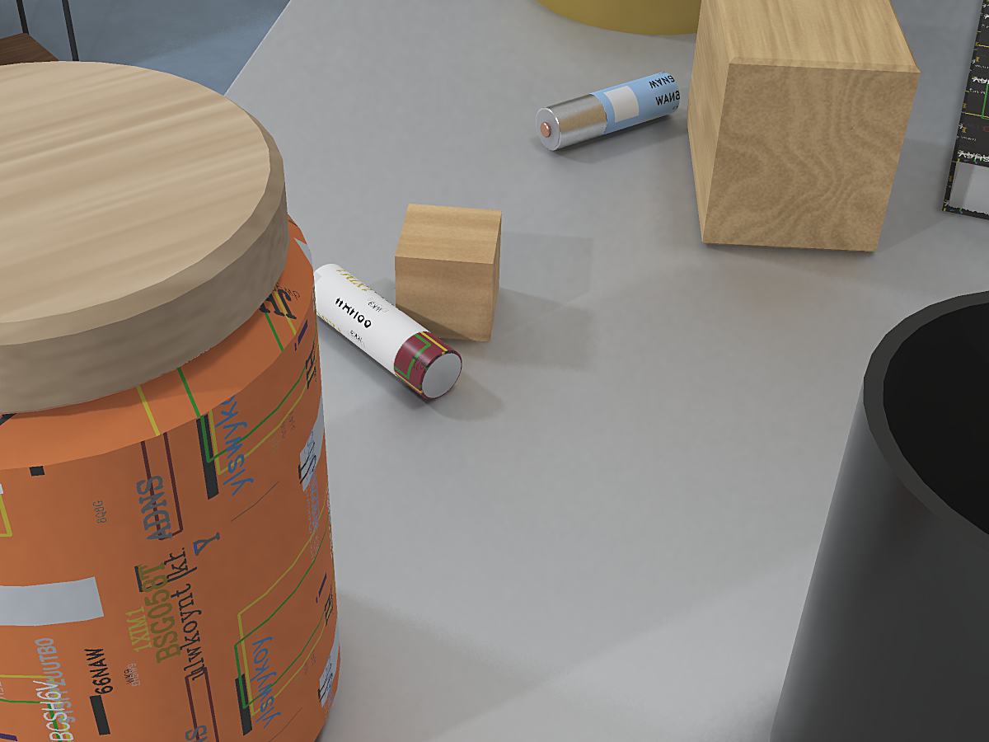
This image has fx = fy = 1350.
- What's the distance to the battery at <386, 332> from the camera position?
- 34.5cm or so.
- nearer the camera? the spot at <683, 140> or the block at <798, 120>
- The block at <798, 120> is closer.
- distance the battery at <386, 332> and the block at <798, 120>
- That's roughly 13.0cm.
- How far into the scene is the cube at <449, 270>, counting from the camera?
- Somewhere near 35.0cm.
